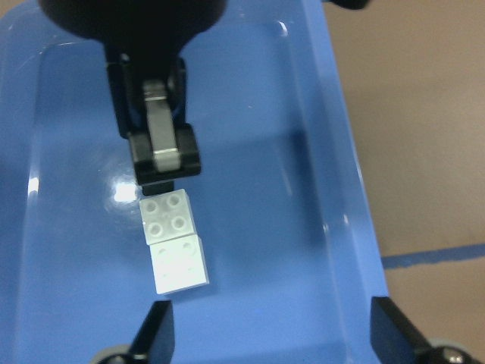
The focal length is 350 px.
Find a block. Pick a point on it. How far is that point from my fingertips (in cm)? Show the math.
Where the fingertips would meet: at (269, 309), depth ≈ 16.0 cm
Block: at (167, 218), depth ≈ 23.2 cm
Forward = object depth − fingertip depth = 23.2 − 16.0 = 7.2 cm
Right of the fingertips ≈ -6.2 cm
Down from the fingertips ≈ -3.4 cm
Distance = √(forward² + right² + down²) = √(7.2² + (-6.2)² + (-3.4)²) = 10.1 cm
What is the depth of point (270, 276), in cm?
23.9
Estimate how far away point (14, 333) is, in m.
0.229
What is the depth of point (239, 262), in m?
0.242
